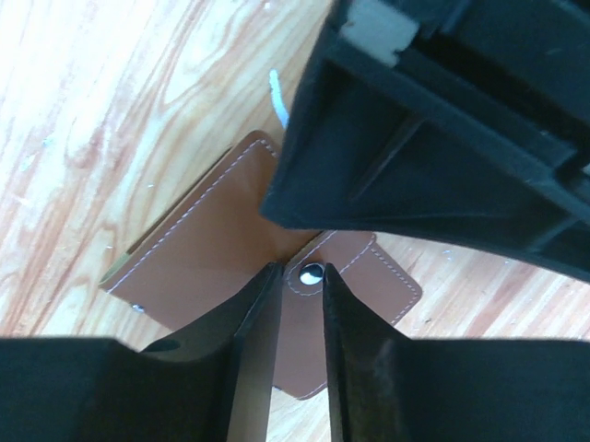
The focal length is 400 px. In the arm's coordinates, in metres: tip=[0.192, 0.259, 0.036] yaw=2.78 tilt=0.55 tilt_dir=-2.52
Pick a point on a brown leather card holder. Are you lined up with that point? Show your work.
Brown leather card holder: pixel (211, 241)
Going straight down, the gripper lands at: (297, 267)
Error right in the picture ≈ -0.030 m
Error up in the picture ≈ 0.012 m
Picture right, in the arm's axes = (cos(yaw), sin(yaw)) = (cos(2.78), sin(2.78)) = (-0.935, 0.354)
Picture up, in the arm's axes = (-sin(yaw), cos(yaw)) = (-0.354, -0.935)
Move = error right * picture right + error up * picture up = -0.030 * (-0.935, 0.354) + 0.012 * (-0.354, -0.935) = (0.024, -0.022) m
New position = tip + move = (0.192, 0.259) + (0.024, -0.022) = (0.216, 0.237) m
Length of the move = sqrt(0.024^2 + (-0.022)^2) = 0.033 m
Lined up (within 0.02 m)? 0.033 >= 0.02, so no
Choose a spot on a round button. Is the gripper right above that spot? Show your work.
Round button: pixel (312, 272)
Going straight down, the gripper lands at: (297, 267)
Error right in the picture ≈ 0.005 m
Error up in the picture ≈ -0.002 m
Picture right, in the arm's axes = (cos(yaw), sin(yaw)) = (cos(2.78), sin(2.78)) = (-0.935, 0.354)
Picture up, in the arm's axes = (-sin(yaw), cos(yaw)) = (-0.354, -0.935)
Move = error right * picture right + error up * picture up = 0.005 * (-0.935, 0.354) + (-0.002) * (-0.354, -0.935) = (-0.004, 0.004) m
New position = tip + move = (0.192, 0.259) + (-0.004, 0.004) = (0.188, 0.263) m
Length of the move = sqrt((-0.004)^2 + 0.004^2) = 0.006 m
Lined up (within 0.02 m)? 0.006 < 0.02, so yes
